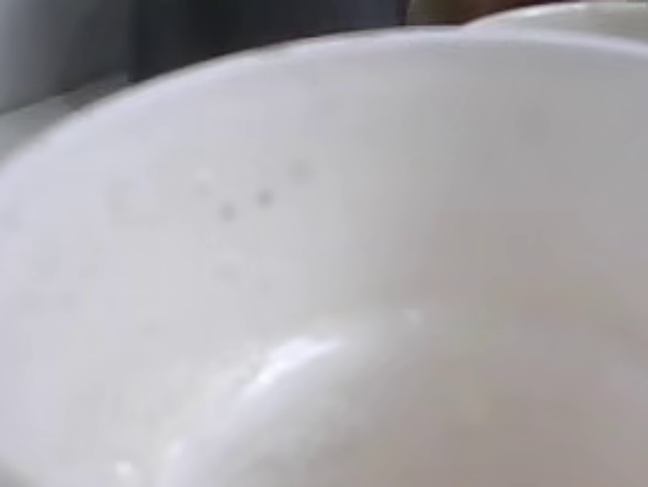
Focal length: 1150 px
Between pixel <443, 254> and pixel <167, 26>, the lens is nearest to pixel <443, 254>.
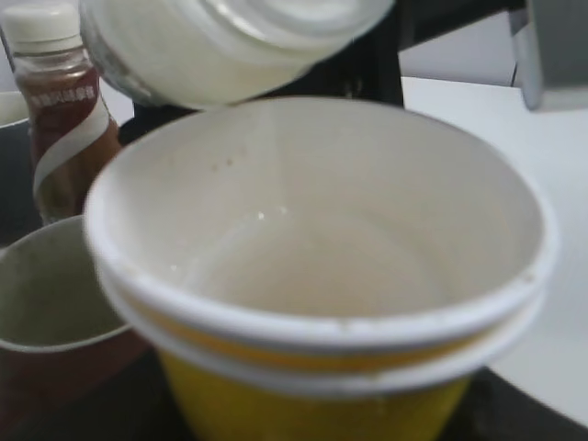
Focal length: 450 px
Between pixel <76, 290> and pixel <581, 171>, the lens is nearest to pixel <76, 290>.
